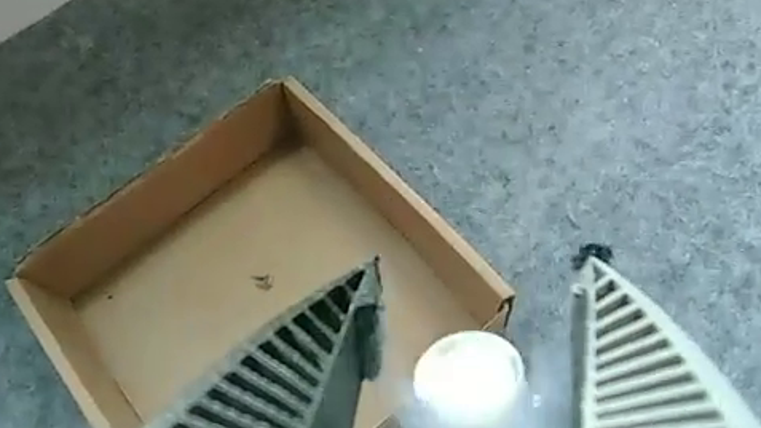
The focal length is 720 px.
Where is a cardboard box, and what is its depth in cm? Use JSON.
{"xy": [275, 200], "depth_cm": 36.0}
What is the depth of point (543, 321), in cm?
31.9
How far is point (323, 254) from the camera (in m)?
0.344
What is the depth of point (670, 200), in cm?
34.2
